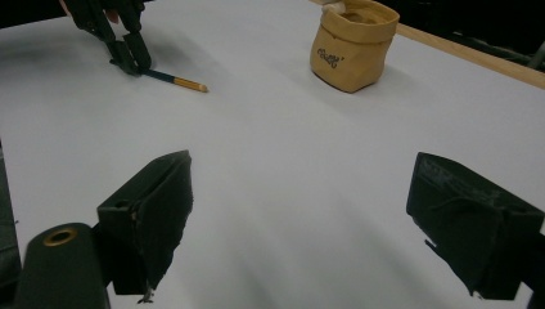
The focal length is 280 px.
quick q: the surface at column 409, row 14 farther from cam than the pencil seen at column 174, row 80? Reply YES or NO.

YES

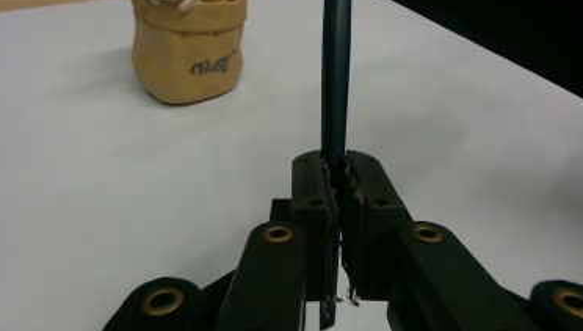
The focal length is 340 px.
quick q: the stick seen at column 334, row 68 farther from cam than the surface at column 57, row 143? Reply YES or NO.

NO

